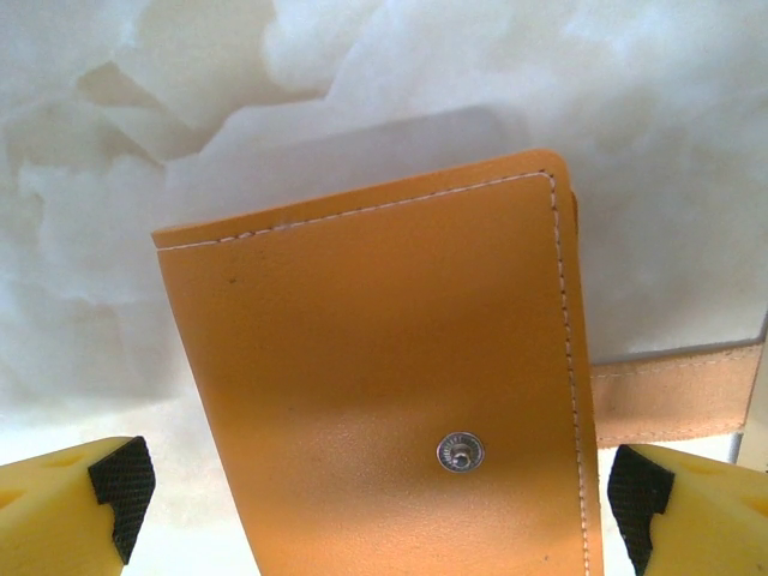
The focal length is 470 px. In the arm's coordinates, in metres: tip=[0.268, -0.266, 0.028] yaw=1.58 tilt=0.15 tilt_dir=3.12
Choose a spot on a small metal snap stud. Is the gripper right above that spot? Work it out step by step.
Small metal snap stud: pixel (460, 450)
Spot straight below the gripper: (380, 464)
Gap right in the picture ≈ 0.015 m
Gap up in the picture ≈ 0.006 m
Picture right, in the arm's axes = (cos(yaw), sin(yaw)) = (cos(1.58), sin(1.58)) = (-0.009, 1.000)
Picture up, in the arm's axes = (-sin(yaw), cos(yaw)) = (-1.000, -0.009)
Move = gap right × picture right + gap up × picture up = 0.015 × (-0.009, 1.000) + 0.006 × (-1.000, -0.009) = (-0.006, 0.015) m
New position = tip + move = (0.268, -0.266) + (-0.006, 0.015) = (0.262, -0.251) m
Distance to move = √((-0.006)² + 0.015²) = 0.016 m
Lined up (within 0.02 m)? 0.016 < 0.02, so yes
